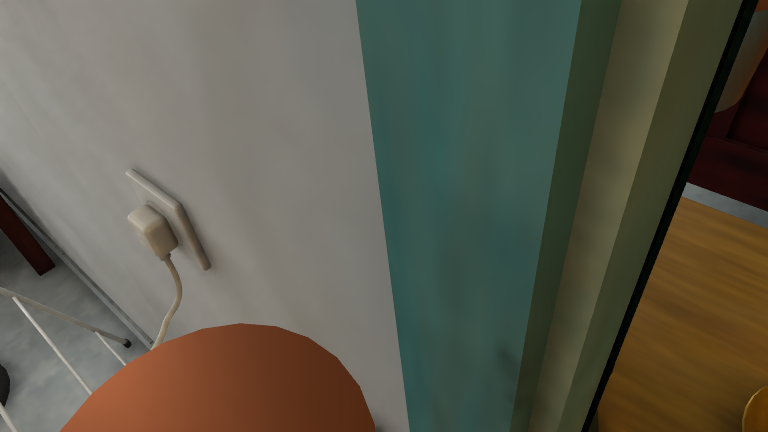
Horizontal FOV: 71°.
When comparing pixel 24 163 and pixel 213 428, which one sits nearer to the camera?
pixel 213 428

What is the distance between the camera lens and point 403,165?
5.50 inches

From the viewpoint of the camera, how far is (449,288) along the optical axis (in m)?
0.16

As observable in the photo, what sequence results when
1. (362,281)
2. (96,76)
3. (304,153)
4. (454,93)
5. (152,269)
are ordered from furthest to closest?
(152,269)
(96,76)
(362,281)
(304,153)
(454,93)

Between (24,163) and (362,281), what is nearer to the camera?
(362,281)

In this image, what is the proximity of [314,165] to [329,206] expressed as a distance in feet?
0.08

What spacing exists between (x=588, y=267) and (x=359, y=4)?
77 millimetres

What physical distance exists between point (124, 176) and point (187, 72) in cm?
29.0

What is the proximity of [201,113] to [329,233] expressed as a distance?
107 mm

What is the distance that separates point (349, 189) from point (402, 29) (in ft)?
0.47

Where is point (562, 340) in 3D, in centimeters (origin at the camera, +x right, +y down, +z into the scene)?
(4.8, 3.4, 14.6)

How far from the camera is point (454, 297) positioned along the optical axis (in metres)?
0.16

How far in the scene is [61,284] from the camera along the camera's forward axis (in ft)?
5.58

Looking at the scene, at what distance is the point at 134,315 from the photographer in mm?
1320

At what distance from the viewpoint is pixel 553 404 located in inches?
6.61

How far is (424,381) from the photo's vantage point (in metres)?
0.21

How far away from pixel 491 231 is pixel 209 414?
0.07m

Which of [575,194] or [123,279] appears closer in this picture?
[575,194]

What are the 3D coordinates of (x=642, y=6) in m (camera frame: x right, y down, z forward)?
(0.040, -0.032, 0.083)

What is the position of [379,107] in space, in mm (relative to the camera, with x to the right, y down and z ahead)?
(-1, -27, 133)

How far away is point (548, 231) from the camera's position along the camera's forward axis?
0.392 ft

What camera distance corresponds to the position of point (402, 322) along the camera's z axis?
0.644 ft

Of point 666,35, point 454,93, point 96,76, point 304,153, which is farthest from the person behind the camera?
point 96,76
